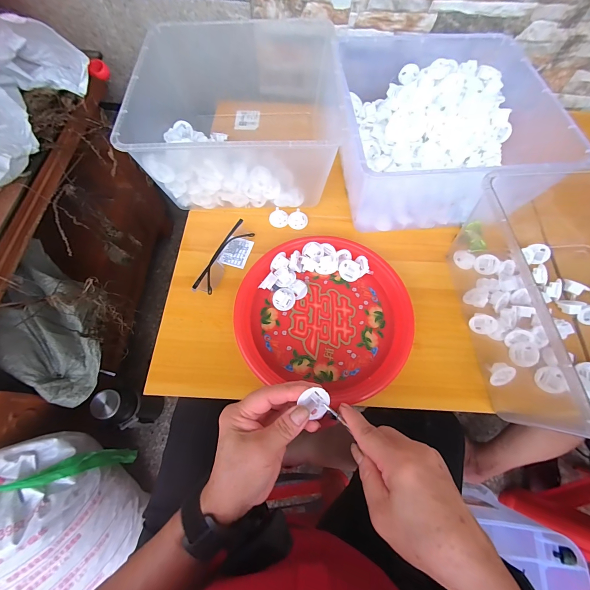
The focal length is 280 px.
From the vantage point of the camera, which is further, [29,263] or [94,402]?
[94,402]

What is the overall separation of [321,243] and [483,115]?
331mm

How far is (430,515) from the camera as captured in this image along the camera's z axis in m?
0.195

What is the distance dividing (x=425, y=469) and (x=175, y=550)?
0.705 ft

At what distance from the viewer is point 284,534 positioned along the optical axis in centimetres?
25.3

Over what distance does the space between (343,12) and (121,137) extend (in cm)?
45.7

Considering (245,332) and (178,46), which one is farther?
(178,46)

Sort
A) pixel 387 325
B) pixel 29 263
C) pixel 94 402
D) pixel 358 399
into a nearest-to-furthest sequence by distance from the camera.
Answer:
pixel 358 399
pixel 387 325
pixel 29 263
pixel 94 402

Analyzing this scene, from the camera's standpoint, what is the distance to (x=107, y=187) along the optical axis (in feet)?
2.521

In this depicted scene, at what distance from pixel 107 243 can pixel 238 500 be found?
596 millimetres

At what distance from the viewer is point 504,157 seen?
1.553ft

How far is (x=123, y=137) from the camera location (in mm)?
363

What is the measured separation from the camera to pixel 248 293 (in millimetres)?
405

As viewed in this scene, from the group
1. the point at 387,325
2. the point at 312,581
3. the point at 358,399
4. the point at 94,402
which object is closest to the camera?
the point at 312,581

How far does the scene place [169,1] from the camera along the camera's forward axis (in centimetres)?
51.9

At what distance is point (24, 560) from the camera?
1.422ft

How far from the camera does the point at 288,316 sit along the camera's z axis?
0.408 meters

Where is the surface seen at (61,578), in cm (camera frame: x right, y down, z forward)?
(-39.8, 48.3, 48.3)

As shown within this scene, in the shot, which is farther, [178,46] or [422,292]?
[178,46]

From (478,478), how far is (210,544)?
76.3 cm

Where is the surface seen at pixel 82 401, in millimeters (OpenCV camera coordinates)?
(-413, 206, 550)

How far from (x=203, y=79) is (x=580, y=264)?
775 mm

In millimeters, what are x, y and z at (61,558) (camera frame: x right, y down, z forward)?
(-393, 444, 477)
